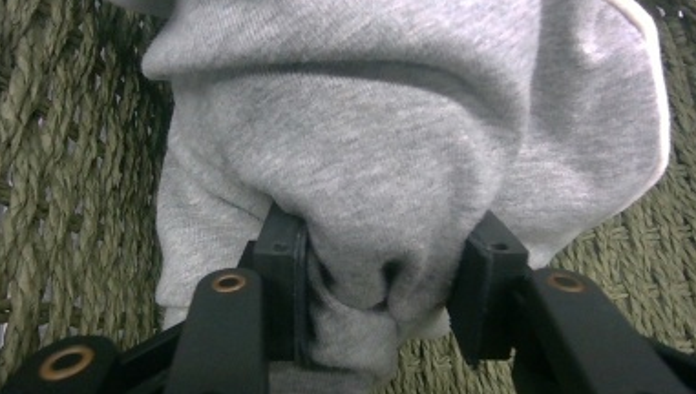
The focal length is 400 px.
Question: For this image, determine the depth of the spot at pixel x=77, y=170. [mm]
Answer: 113 millimeters

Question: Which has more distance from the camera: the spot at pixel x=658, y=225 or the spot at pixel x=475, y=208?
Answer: the spot at pixel x=658, y=225

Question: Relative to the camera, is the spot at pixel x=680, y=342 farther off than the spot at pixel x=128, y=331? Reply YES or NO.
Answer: YES

